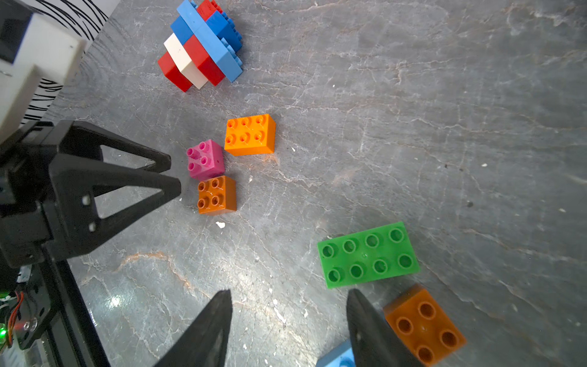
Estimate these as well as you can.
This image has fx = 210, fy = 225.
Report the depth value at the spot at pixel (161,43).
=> About 323 mm.
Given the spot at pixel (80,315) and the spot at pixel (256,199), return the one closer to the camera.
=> The spot at pixel (256,199).
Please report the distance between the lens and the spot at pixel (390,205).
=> About 166 mm.
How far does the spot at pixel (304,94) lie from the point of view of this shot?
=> About 216 mm.
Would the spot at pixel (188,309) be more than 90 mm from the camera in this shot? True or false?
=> True.
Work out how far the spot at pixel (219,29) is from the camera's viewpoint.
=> About 235 mm.
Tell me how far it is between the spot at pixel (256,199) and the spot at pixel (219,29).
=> About 188 mm.
